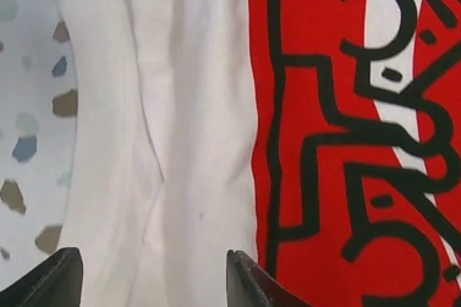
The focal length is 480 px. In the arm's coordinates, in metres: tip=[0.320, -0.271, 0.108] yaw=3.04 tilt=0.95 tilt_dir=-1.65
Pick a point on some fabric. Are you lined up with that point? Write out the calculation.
Fabric: at (322, 92)
Spot straight below the gripper: (166, 248)
Gap right in the picture: about 0.074 m
Gap up in the picture: about 0.074 m
Picture right, in the arm's axes = (cos(yaw), sin(yaw)) = (cos(3.04), sin(3.04)) = (-0.995, 0.101)
Picture up, in the arm's axes = (-sin(yaw), cos(yaw)) = (-0.101, -0.995)
Move = gap right * picture right + gap up * picture up = 0.074 * (-0.995, 0.101) + 0.074 * (-0.101, -0.995) = (-0.081, -0.066) m
Goal = tip + move = (0.320, -0.271) + (-0.081, -0.066) = (0.239, -0.337) m
Length of the move = sqrt((-0.081)^2 + (-0.066)^2) = 0.104 m
Lined up (within 0.02 m)? 0.104 >= 0.02, so no
